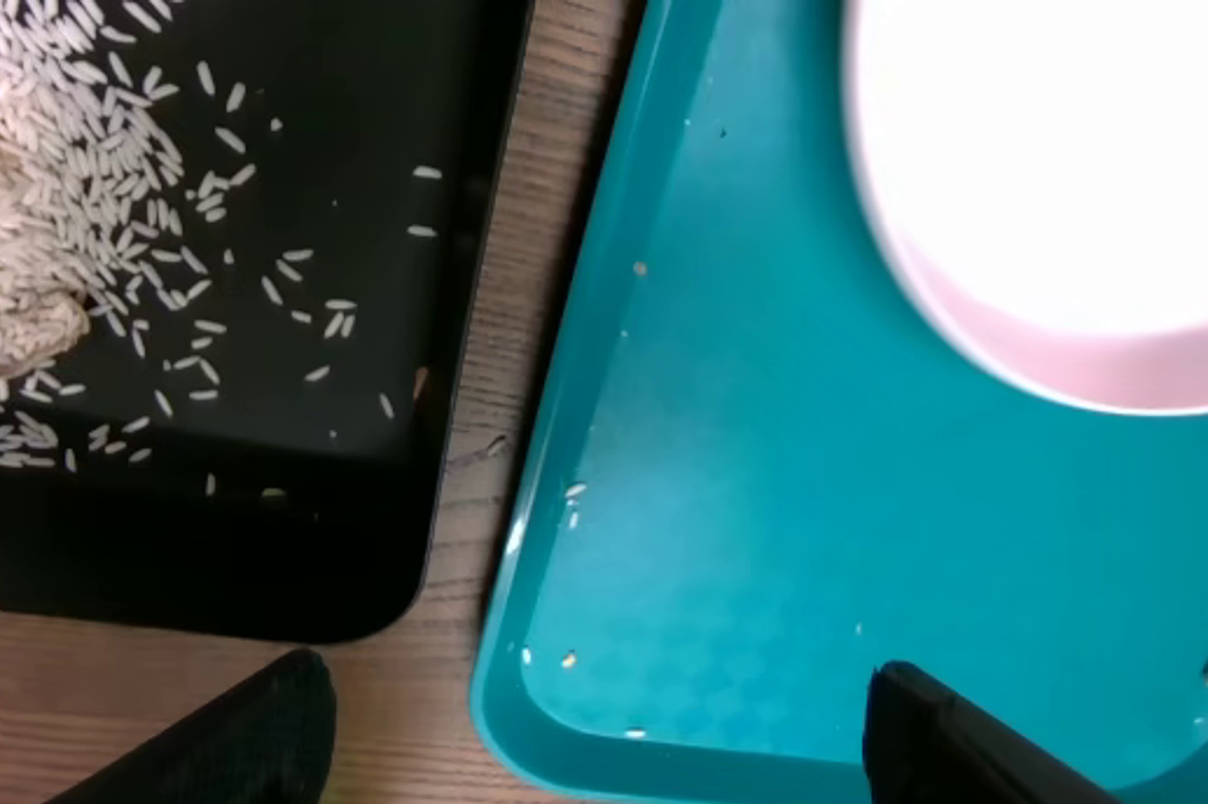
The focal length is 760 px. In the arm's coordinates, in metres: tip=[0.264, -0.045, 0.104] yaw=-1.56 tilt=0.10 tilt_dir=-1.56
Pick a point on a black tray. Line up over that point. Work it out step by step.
Black tray: pixel (103, 545)
Where the gripper would land: (558, 378)
Offset right in the image: about -0.114 m
Offset up in the image: about -0.039 m
Image right, in the arm's axes = (cos(yaw), sin(yaw)) = (cos(-1.56), sin(-1.56)) = (0.011, -1.000)
Image up, in the arm's axes = (-sin(yaw), cos(yaw)) = (1.000, 0.011)
Move = offset right * image right + offset up * image up = -0.114 * (0.011, -1.000) + (-0.039) * (1.000, 0.011) = (-0.040, 0.114) m
New position = tip + move = (0.264, -0.045) + (-0.040, 0.114) = (0.224, 0.069) m
Length of the move = sqrt((-0.040)^2 + 0.114^2) = 0.121 m
Lined up already (within 0.02 m)? 0.121 >= 0.02, so no
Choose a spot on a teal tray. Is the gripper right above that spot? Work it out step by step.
Teal tray: pixel (851, 510)
Where the gripper would land: (558, 378)
Offset right in the image: about 0.086 m
Offset up in the image: about -0.049 m
Image right, in the arm's axes = (cos(yaw), sin(yaw)) = (cos(-1.56), sin(-1.56)) = (0.011, -1.000)
Image up, in the arm's axes = (-sin(yaw), cos(yaw)) = (1.000, 0.011)
Move = offset right * image right + offset up * image up = 0.086 * (0.011, -1.000) + (-0.049) * (1.000, 0.011) = (-0.048, -0.087) m
New position = tip + move = (0.264, -0.045) + (-0.048, -0.087) = (0.216, -0.132) m
Length of the move = sqrt((-0.048)^2 + (-0.087)^2) = 0.099 m
Lined up (within 0.02 m)? 0.099 >= 0.02, so no
